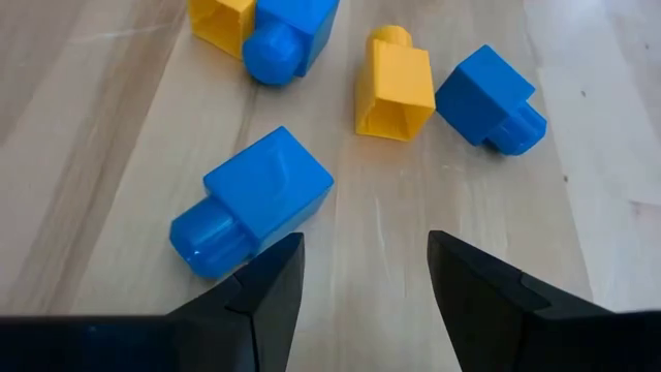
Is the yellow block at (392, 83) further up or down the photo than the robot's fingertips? In the photo, the yellow block at (392, 83) appears further up.
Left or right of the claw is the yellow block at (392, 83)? I'd say right.
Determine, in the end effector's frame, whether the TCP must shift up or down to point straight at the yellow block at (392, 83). In the end effector's frame, pointing straight at the yellow block at (392, 83) requires the gripper to move up.
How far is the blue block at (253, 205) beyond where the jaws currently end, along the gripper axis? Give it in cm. 1.3 centimetres from the fingertips.
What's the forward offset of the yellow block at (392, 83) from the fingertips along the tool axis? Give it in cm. Around 6.9 centimetres forward.
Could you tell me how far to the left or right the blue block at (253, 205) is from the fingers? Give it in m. Roughly 0.039 metres left for the blue block at (253, 205).
